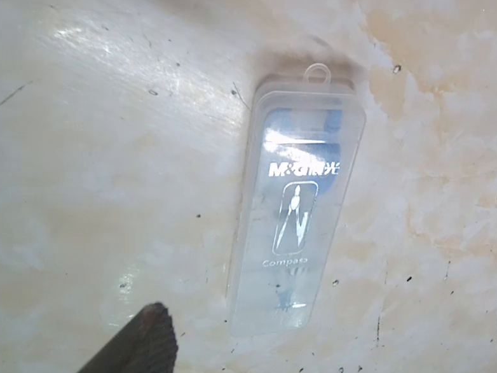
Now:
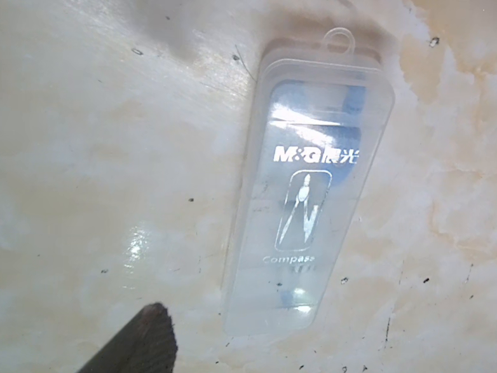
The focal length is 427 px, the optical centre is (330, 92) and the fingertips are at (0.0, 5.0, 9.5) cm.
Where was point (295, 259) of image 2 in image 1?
[290, 261]
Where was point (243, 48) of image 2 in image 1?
[239, 84]
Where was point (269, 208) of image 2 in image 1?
[266, 217]
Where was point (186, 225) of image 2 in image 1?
[194, 238]
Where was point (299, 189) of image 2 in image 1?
[291, 199]
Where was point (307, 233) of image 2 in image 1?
[300, 238]
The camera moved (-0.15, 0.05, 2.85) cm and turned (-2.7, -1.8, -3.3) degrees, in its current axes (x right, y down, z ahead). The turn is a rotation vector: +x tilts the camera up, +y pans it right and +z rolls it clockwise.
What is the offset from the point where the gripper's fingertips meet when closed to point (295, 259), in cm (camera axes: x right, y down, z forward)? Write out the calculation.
Match in image 1: (290, 261)
Lens distortion: small
Corrected for the turn = (290, 261) rotated by (2.7, 1.8, 3.3) degrees = (295, 236)
Shift in y = 236 - 259 = -23 px
Pixels from centre = 236 - 92 = 144 px
Depth = (focal length * move down - pixels from centre * move ahead) / shift = (427 * 0.05 - 144 * 2.85) / (-23) = (21.35 - 410.4) / (-23) = -389.05 / (-23) = 16.9 cm
Right of the camera ~ -1.4 cm
Down from the camera ~ 6.2 cm
From the fingertips = (right, down, depth) - fingertips = (-1.4, 6.2, 16.9) - (0.0, 5.0, 9.5) = (-1.4, 1.2, 7.4) cm
Is that point where the fingertips would close? no
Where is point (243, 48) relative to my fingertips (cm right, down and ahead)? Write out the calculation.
Match in image 1: (239, 84)
Lens distortion: small, but non-square pixels can throw off triangulation
Estimated depth ~ 12.7 cm
Right of the camera = (x - centre x) * depth / focal length = (243 - 330) * 12.7 / 427 = -2.6 cm
Down from the camera = (y - centre y) * depth / focal length = (48 - 92) * 12.7 / 427 = -1.3 cm
From the fingertips = (right, down, depth) - fingertips = (-2.6, -1.3, 12.7) - (0.0, 5.0, 9.5) = (-2.6, -6.3, 3.2) cm
Is that point where the fingertips would close? no
